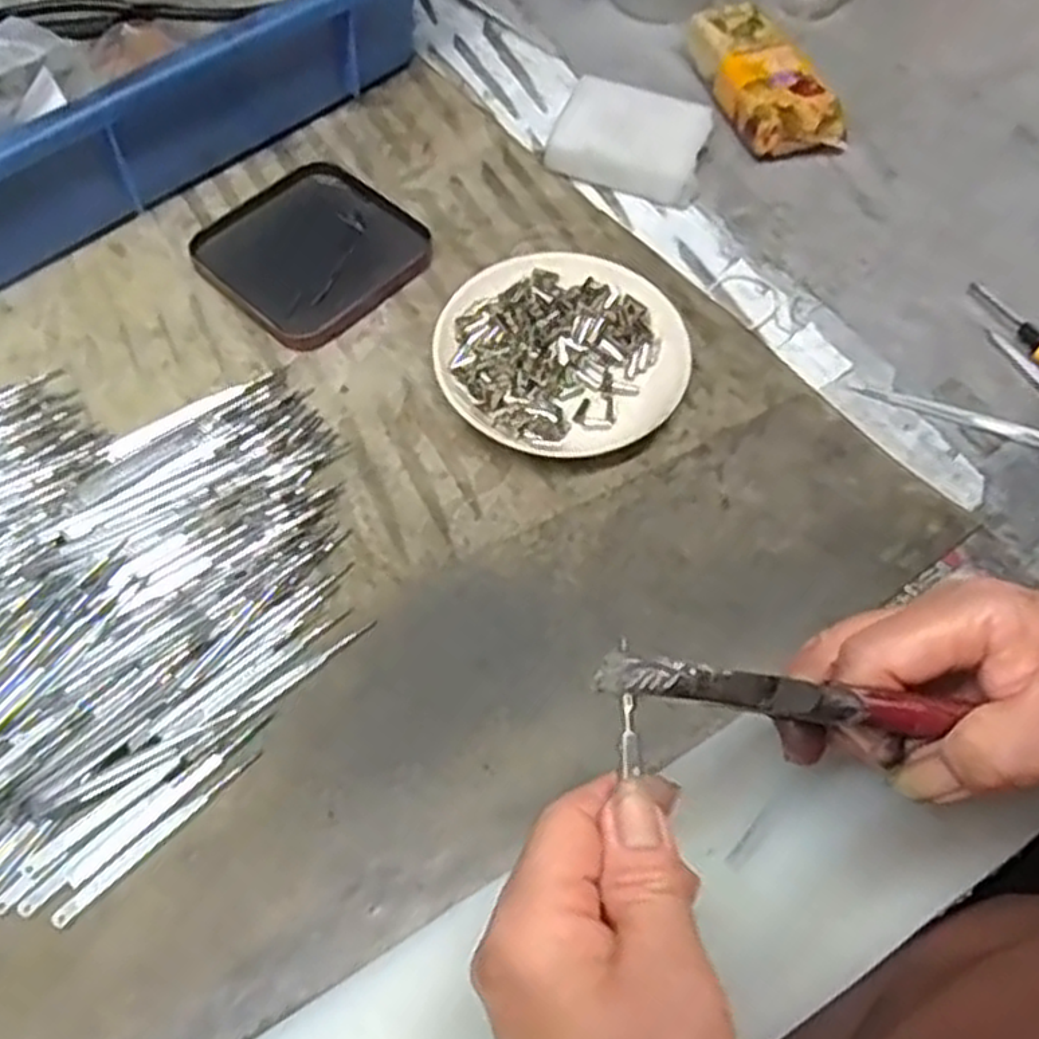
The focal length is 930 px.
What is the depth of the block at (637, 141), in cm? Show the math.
Edges: (556, 119), (698, 159)
Real size ≈ 8.4 cm
Size in the image = √((698 - 556)² + (159 - 119)²) = 148 px
Depth = focal length × real size / size in the image = 930 × 8.4 / 148 = 52.8 cm
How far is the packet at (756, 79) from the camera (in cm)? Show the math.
Edges: (707, 8), (814, 151)
Real size ≈ 10.3 cm
Size in the image = √((814 - 707)² + (151 - 8)²) = 179 px
Depth = focal length × real size / size in the image = 930 × 10.3 / 179 = 53.5 cm
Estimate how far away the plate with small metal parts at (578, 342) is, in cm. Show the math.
Edges: (432, 355), (692, 355)
Real size ≈ 12.8 cm
Size in the image = 692 - 432 = 260 px
Depth = focal length × real size / size in the image = 930 × 12.8 / 260 = 45.8 cm
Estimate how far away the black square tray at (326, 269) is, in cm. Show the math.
Edges: (234, 305), (382, 195)
Real size ≈ 10.1 cm
Size in the image = √((382 - 234)² + (305 - 195)²) = 184 px
Depth = focal length × real size / size in the image = 930 × 10.1 / 184 = 51.0 cm
